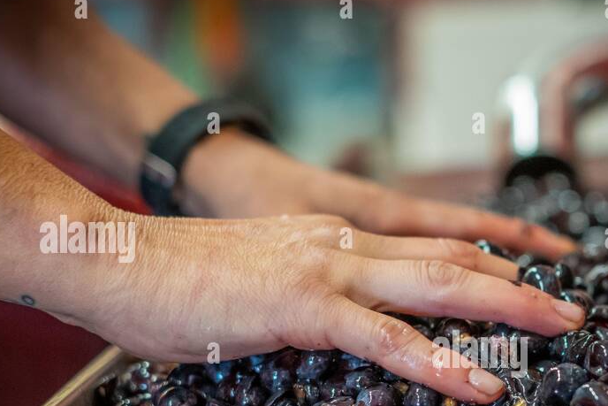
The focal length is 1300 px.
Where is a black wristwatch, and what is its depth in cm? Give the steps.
Position in the image: (182, 144)
Endpoints: (141, 189), (242, 102)
Size in pixels = sqrt((242 - 141)^2 + (189 - 102)^2) = 133 px
Physical size ≈ 5.5 cm
Distance = focal length * physical size / size in pixels = 1300 * 5.5 / 133 = 53.8 cm
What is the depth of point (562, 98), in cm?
69.6
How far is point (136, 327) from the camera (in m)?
0.407
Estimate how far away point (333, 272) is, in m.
0.413
